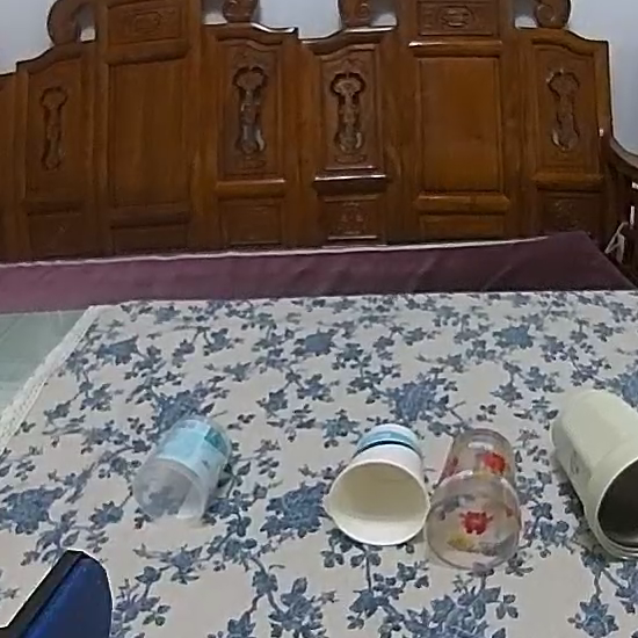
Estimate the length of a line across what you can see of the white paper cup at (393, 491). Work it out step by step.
Actual size ≈ 6.6 cm
Edge pixels: (348, 464), (427, 512)
Apparent size = √((427 - 348)² + (512 - 464)²) = 92 px
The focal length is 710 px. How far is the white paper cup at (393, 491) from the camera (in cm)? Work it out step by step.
Depth = focal length · actual size / apparent size = 710 · 6.6 / 92 = 50.9 cm
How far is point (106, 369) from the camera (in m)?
0.76
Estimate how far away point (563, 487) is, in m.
0.56
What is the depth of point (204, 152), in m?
1.52
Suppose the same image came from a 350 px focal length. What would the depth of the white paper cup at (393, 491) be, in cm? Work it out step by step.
Depth = focal length · actual size / apparent size = 350 · 6.6 / 92 = 25.1 cm
